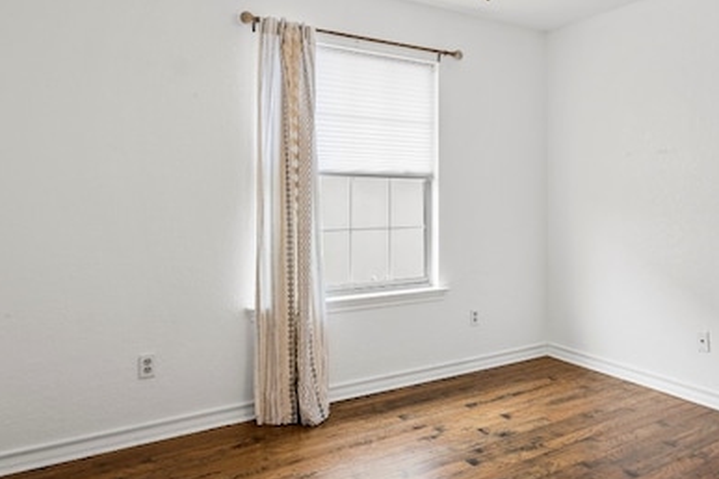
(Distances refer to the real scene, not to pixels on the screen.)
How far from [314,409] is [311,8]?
2.34m

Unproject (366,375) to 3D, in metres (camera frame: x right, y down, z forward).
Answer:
(0.06, 0.86, 3.83)

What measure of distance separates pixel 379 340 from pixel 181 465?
1.39 m

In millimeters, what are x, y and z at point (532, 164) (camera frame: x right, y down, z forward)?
(1363, -594, 4439)

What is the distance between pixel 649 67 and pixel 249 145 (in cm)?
261

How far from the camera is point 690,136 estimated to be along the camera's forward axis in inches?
134

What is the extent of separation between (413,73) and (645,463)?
2.69m

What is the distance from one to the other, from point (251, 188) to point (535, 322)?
2.49 meters

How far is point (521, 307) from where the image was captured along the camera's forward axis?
4467 mm

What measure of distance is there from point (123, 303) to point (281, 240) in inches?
33.0

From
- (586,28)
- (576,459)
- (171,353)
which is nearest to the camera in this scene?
(576,459)

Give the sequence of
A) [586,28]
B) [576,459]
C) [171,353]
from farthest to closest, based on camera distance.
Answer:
[586,28] → [171,353] → [576,459]

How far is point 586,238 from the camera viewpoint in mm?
4194

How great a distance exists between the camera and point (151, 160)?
317 centimetres

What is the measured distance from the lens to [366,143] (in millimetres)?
3769

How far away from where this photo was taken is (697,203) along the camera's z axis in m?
3.38

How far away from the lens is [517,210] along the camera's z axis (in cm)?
440

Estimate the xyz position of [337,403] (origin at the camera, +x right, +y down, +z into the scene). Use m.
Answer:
(-0.12, 0.99, 3.67)

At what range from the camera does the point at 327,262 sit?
378 centimetres

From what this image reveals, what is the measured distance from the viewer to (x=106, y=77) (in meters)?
3.05

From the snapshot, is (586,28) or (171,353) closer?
(171,353)

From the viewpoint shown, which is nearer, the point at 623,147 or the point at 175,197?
the point at 175,197

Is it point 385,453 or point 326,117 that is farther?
point 326,117
